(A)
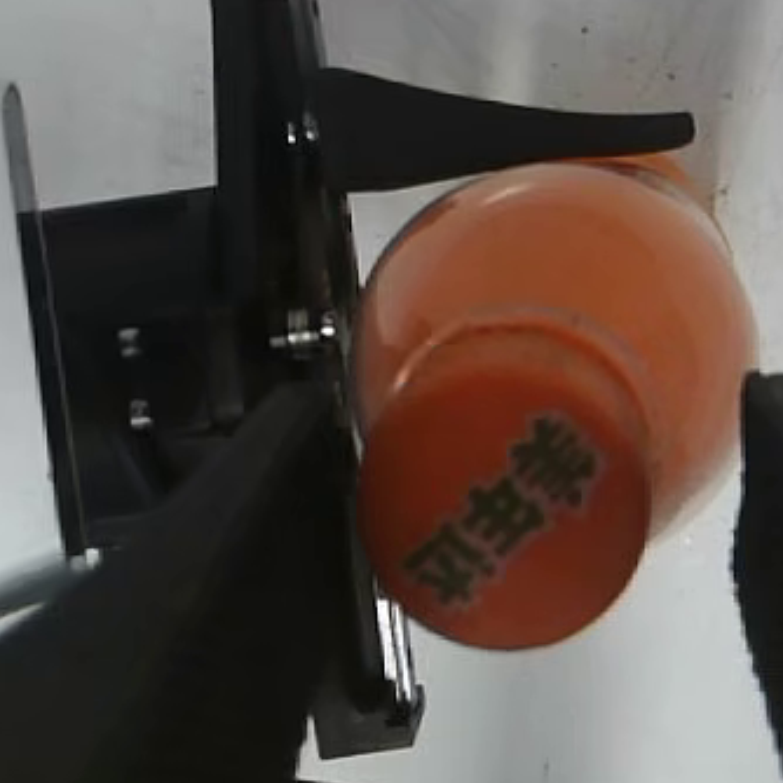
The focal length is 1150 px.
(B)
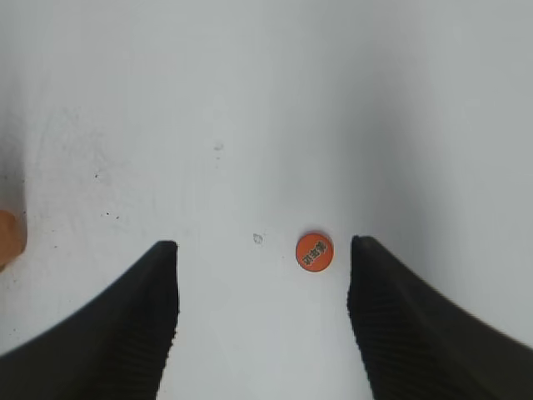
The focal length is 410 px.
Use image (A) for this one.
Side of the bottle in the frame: right.
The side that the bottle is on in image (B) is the left.
